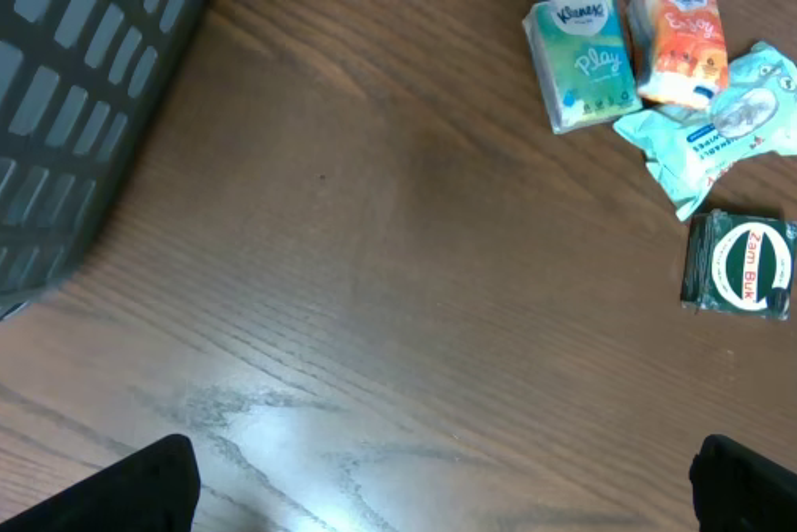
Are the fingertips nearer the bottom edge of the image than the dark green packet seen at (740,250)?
yes
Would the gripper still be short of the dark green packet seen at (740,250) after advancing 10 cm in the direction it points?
yes
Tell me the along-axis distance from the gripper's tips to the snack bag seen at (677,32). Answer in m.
approx. 0.25 m
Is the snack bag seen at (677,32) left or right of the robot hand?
right
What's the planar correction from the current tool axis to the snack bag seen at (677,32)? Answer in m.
right 0.13 m, up 0.07 m
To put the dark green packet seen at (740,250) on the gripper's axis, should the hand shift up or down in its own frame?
down
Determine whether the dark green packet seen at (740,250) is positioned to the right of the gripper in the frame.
yes
